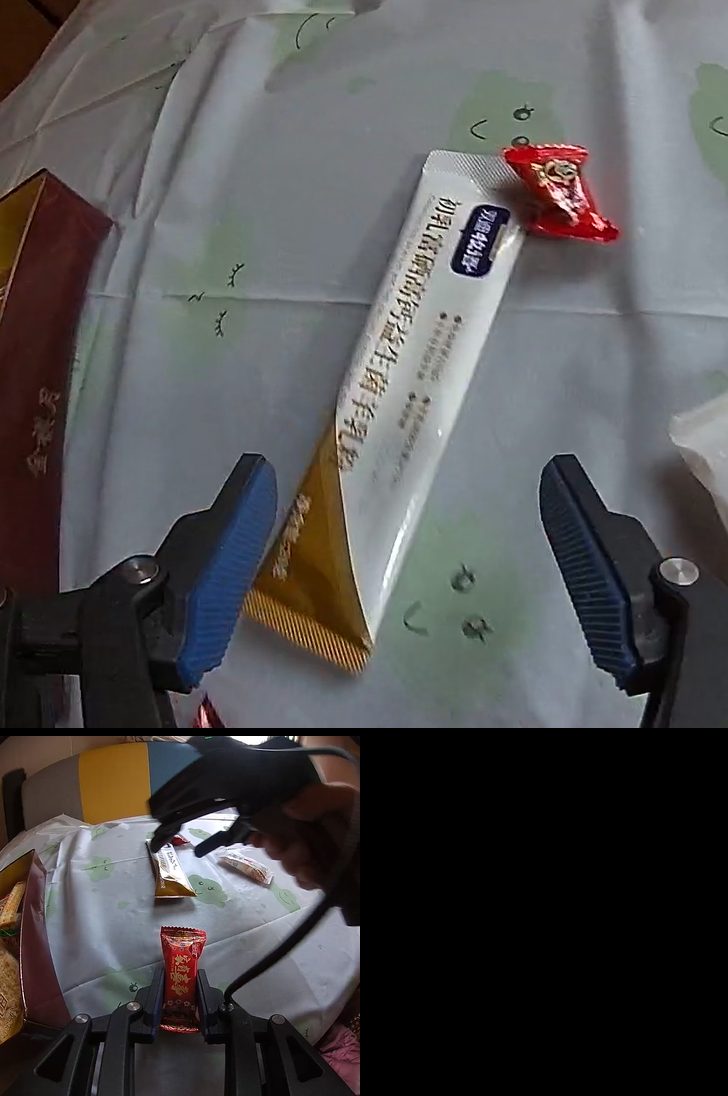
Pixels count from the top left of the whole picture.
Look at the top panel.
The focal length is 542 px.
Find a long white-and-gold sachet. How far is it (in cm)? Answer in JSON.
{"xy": [411, 372], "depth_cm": 16.3}
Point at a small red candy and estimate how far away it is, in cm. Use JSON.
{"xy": [555, 191], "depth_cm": 16.2}
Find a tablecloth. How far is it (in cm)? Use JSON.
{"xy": [683, 277], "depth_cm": 15.1}
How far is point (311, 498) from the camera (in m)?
0.152
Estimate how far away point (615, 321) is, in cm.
15.4
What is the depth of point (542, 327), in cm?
16.2
